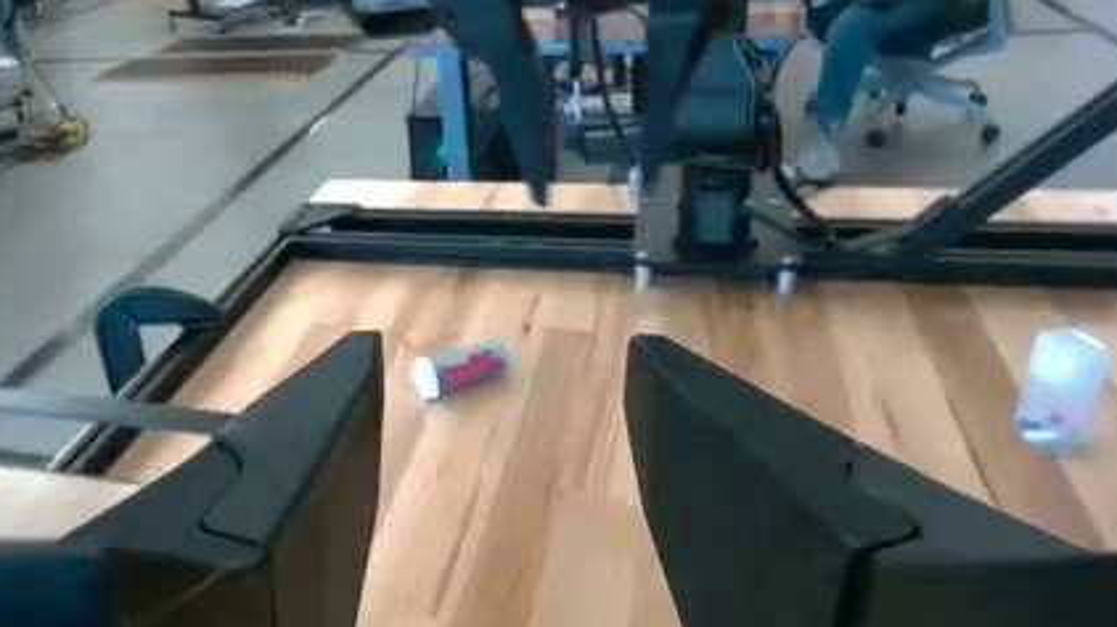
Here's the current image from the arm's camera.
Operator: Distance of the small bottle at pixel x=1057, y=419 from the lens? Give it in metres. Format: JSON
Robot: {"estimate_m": 0.463}
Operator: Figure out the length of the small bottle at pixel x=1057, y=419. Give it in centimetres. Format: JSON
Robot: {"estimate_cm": 6.8}
